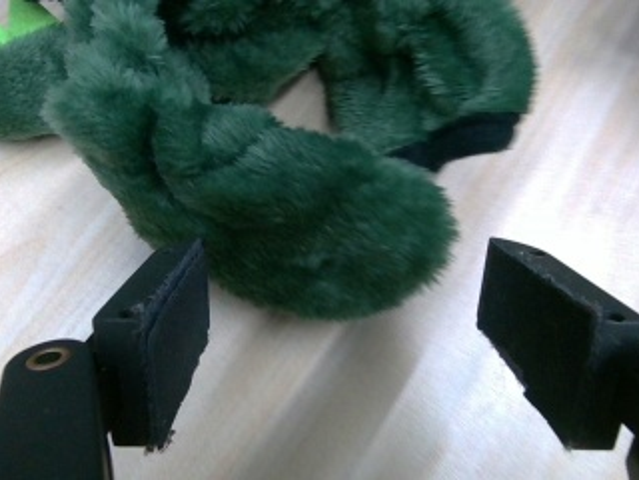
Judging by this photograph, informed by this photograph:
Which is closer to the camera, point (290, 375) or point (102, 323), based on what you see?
point (102, 323)

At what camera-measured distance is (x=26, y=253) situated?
0.432 feet

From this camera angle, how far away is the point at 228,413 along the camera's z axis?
4.74 inches

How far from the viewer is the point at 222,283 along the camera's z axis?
124 millimetres

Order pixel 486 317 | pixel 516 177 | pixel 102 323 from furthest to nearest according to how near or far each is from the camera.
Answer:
1. pixel 516 177
2. pixel 486 317
3. pixel 102 323

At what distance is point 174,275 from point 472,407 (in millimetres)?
94

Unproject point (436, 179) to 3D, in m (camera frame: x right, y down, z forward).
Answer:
(0.040, -0.021, 0.150)

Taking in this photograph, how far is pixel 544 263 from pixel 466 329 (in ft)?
0.178

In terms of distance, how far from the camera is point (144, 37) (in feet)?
0.348

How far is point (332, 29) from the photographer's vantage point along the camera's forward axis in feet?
0.468

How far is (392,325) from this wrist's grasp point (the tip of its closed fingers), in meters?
0.030

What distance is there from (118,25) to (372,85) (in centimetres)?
7.9

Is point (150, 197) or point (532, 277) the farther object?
point (150, 197)

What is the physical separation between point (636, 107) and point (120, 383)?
19.6cm

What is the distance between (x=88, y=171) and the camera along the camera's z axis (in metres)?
0.143

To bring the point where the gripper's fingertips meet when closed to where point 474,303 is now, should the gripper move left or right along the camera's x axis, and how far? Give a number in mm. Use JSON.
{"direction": "right", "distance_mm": 42}

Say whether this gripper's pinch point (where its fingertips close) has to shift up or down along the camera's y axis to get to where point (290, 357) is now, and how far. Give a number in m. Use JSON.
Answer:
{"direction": "down", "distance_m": 0.027}

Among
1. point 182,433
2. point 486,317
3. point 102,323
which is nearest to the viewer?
point 102,323

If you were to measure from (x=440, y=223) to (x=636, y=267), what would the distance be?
0.084m

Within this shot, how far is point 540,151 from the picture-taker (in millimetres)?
157

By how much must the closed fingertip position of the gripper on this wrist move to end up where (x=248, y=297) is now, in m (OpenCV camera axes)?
(-0.027, 0.009, 0.012)

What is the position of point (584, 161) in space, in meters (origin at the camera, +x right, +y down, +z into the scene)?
(0.095, -0.028, 0.157)

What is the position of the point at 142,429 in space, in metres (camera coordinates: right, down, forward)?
(-0.028, 0.030, 0.067)

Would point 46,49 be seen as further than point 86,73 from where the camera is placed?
Yes

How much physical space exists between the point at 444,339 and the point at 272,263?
0.058m

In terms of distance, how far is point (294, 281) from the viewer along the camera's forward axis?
11.7 centimetres

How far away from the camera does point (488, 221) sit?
0.146 meters
